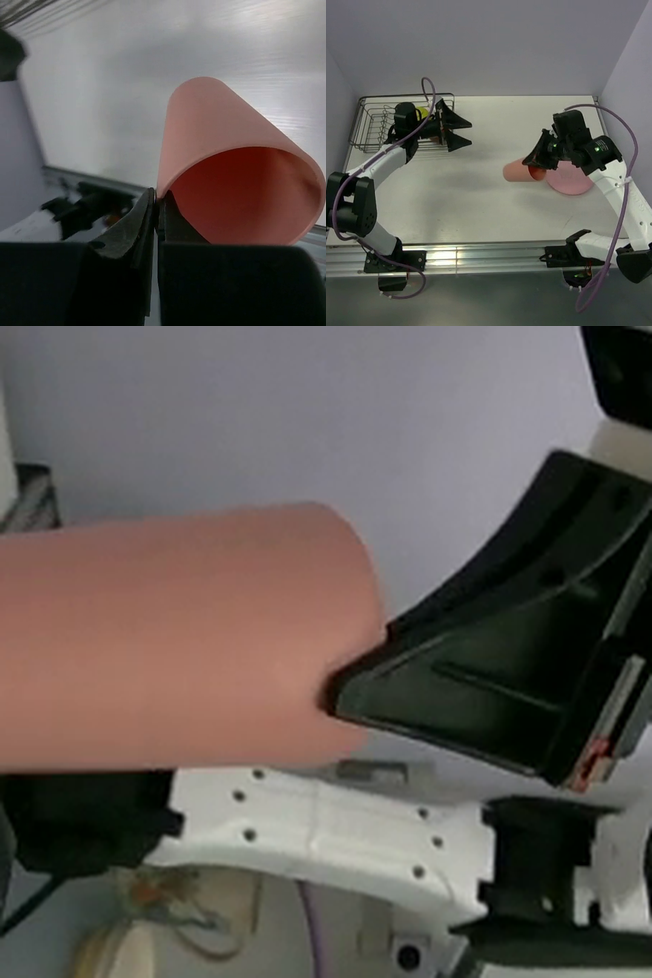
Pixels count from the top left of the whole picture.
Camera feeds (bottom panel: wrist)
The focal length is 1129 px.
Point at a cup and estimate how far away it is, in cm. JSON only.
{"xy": [130, 631], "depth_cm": 30.6}
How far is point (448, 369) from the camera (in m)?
0.755
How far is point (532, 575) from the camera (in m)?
0.350
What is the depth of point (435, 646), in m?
0.341
